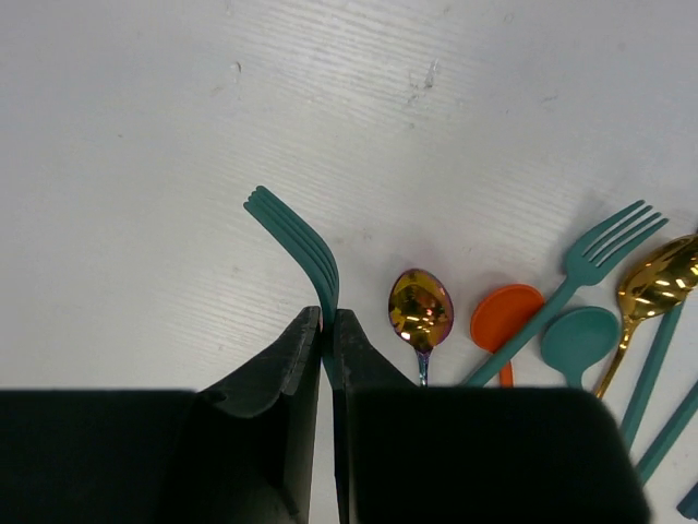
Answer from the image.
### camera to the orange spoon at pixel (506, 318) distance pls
Roughly 22.0 cm from the viewpoint.

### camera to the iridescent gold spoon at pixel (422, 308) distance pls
Roughly 21.9 cm from the viewpoint.

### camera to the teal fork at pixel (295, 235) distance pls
Roughly 13.7 cm from the viewpoint.

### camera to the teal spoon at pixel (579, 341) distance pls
Roughly 22.4 cm from the viewpoint.

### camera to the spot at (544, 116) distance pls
Roughly 21.0 cm from the viewpoint.

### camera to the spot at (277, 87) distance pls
Roughly 21.2 cm from the viewpoint.

